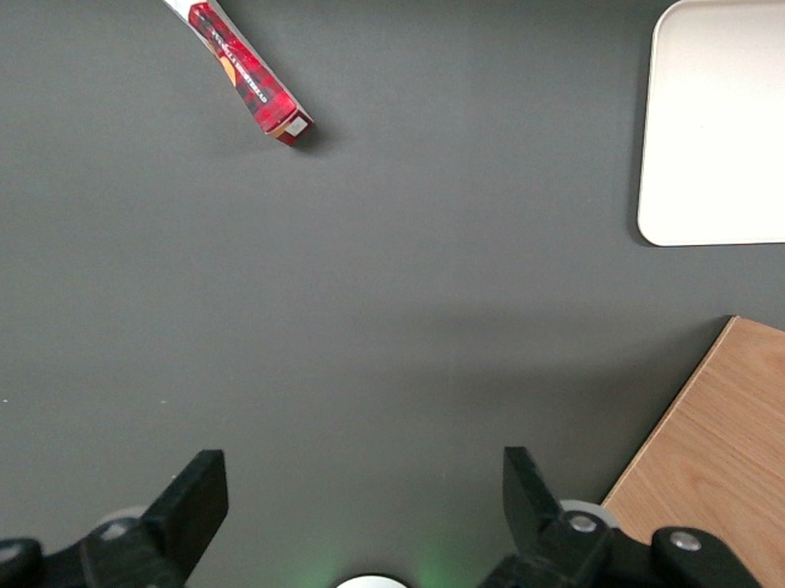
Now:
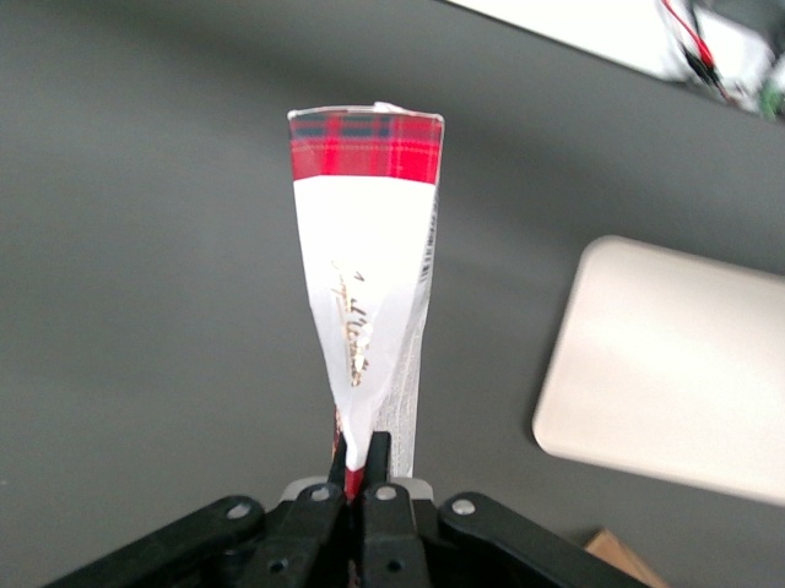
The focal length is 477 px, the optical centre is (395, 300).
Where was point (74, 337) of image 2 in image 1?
[184, 250]
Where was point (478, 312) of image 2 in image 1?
[557, 121]
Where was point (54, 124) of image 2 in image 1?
[114, 47]
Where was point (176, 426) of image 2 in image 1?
[295, 312]
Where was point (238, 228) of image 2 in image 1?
[305, 100]
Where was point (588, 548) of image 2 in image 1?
[721, 335]
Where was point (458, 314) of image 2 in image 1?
[536, 128]
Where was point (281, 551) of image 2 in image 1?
on the gripper
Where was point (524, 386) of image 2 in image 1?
[619, 185]
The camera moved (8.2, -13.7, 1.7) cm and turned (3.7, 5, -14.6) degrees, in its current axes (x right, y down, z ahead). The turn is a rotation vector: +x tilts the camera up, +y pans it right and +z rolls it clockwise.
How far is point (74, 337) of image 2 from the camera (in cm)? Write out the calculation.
Same point in image 1: (184, 250)
Lens distortion: small
Without the rotation = (184, 250) rotated by (-3.7, -5, 14.6) degrees = (151, 221)
Shift in y = 221 - 337 = -116 px
Pixels from centre = 221 - 300 = -79 px
Depth = (focal length * move down - pixels from centre * move ahead) / shift = (477 * (-13.7) - (-79) * 1.7) / (-116) = (-6534.9 - (-134.3)) / (-116) = -6400.6 / (-116) = 55.2 cm
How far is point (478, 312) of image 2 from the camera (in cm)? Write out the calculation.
Same point in image 1: (557, 121)
Lens distortion: small
Without the rotation = (557, 121) rotated by (-3.7, -5, 14.6) degrees = (543, 198)
Shift in y = 198 - 312 = -114 px
Pixels from centre = 198 - 300 = -102 px
Depth = (focal length * move down - pixels from centre * move ahead) / shift = (477 * (-13.7) - (-102) * 1.7) / (-114) = (-6534.9 - (-173.4)) / (-114) = -6361.5 / (-114) = 55.8 cm
